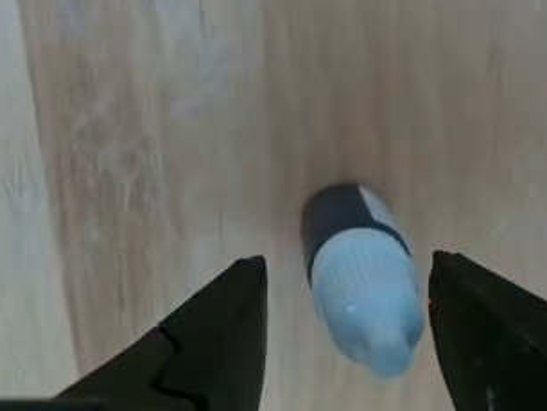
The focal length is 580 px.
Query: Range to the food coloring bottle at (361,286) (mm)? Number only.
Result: 91
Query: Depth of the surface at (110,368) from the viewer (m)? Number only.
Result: 0.067
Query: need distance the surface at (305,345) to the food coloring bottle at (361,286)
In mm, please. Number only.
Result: 49
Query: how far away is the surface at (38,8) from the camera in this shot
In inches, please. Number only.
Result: 4.3
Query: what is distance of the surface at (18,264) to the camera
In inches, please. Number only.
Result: 5.0
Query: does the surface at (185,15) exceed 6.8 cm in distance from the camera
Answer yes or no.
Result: yes
